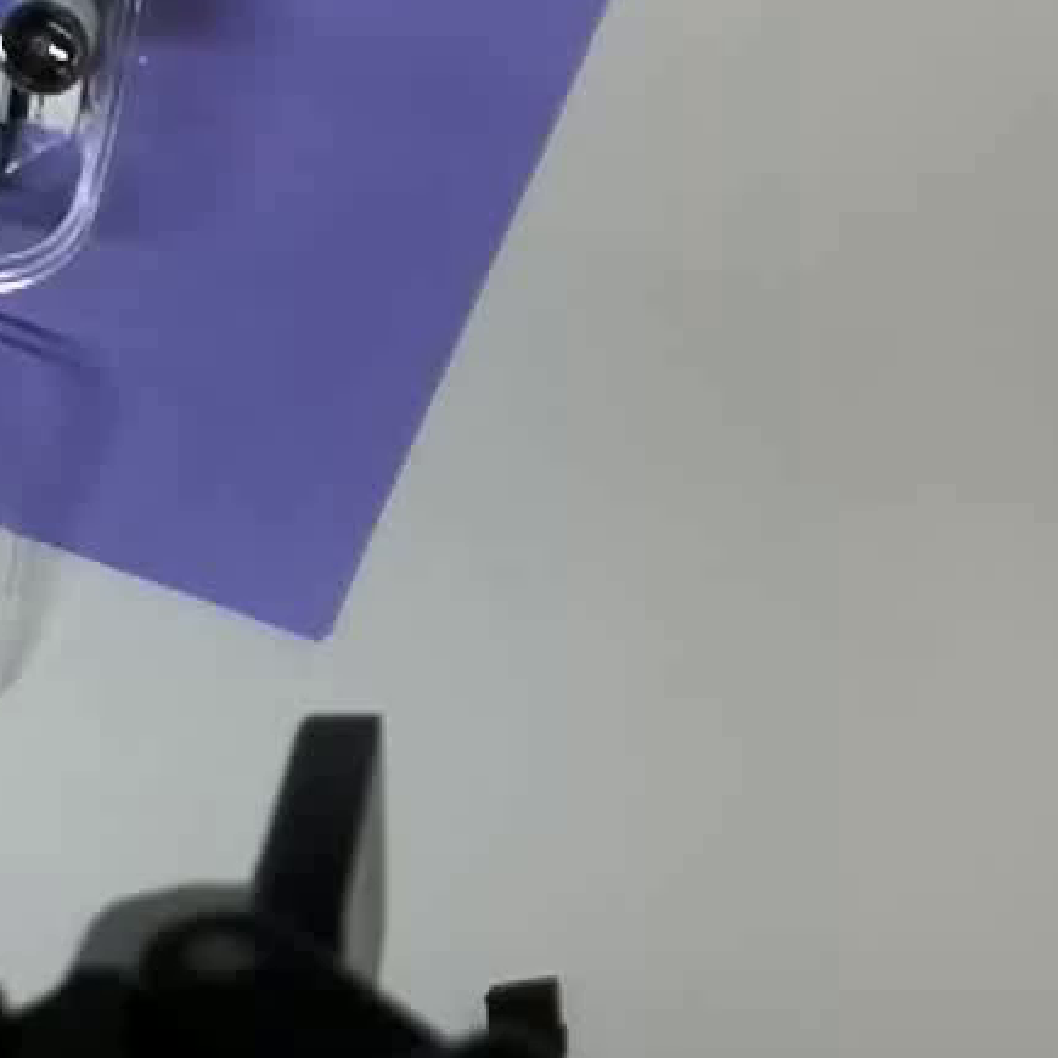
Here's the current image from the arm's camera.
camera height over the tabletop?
569 mm
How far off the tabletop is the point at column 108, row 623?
0 mm
